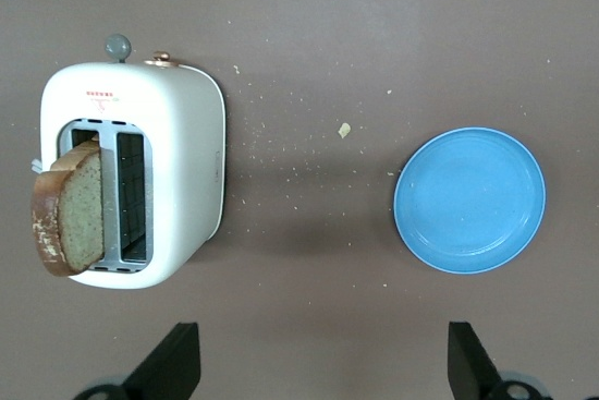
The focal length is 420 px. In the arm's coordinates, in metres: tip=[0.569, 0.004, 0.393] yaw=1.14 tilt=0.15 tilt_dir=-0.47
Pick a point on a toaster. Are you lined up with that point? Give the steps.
Toaster: pixel (154, 112)
Spot straight below the gripper: (346, 147)
Offset right in the image ≈ -0.172 m
Offset up in the image ≈ 0.064 m
Image right, in the arm's axes = (cos(yaw), sin(yaw)) = (cos(1.14), sin(1.14)) = (0.418, 0.909)
Image up, in the arm's axes = (-sin(yaw), cos(yaw)) = (-0.909, 0.418)
Move = offset right * image right + offset up * image up = -0.172 * (0.418, 0.909) + 0.064 * (-0.909, 0.418) = (-0.130, -0.130) m
Target = tip + move = (0.569, 0.004) + (-0.130, -0.130) = (0.439, -0.126) m
Distance to move = sqrt((-0.130)^2 + (-0.130)^2) = 0.184 m
Lined up (within 0.02 m)? 0.184 >= 0.02, so no
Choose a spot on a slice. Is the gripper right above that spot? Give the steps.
Slice: pixel (66, 200)
Spot straight below the gripper: (346, 147)
Offset right in the image ≈ -0.229 m
Offset up in the image ≈ -0.002 m
Image right, in the arm's axes = (cos(yaw), sin(yaw)) = (cos(1.14), sin(1.14)) = (0.418, 0.909)
Image up, in the arm's axes = (-sin(yaw), cos(yaw)) = (-0.909, 0.418)
Move = offset right * image right + offset up * image up = -0.229 * (0.418, 0.909) + (-0.002) * (-0.909, 0.418) = (-0.094, -0.209) m
Target = tip + move = (0.569, 0.004) + (-0.094, -0.209) = (0.475, -0.205) m
Distance to move = sqrt((-0.094)^2 + (-0.209)^2) = 0.229 m
Lined up (within 0.02 m)? 0.229 >= 0.02, so no
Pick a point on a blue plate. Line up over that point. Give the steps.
Blue plate: pixel (471, 188)
Spot straight below the gripper: (346, 147)
Offset right in the image ≈ 0.165 m
Offset up in the image ≈ -0.058 m
Image right, in the arm's axes = (cos(yaw), sin(yaw)) = (cos(1.14), sin(1.14)) = (0.418, 0.909)
Image up, in the arm's axes = (-sin(yaw), cos(yaw)) = (-0.909, 0.418)
Move = offset right * image right + offset up * image up = 0.165 * (0.418, 0.909) + (-0.058) * (-0.909, 0.418) = (0.122, 0.126) m
Target = tip + move = (0.569, 0.004) + (0.122, 0.126) = (0.691, 0.130) m
Distance to move = sqrt(0.122^2 + 0.126^2) = 0.175 m
Lined up before the move (within 0.02 m)? 0.175 >= 0.02, so no
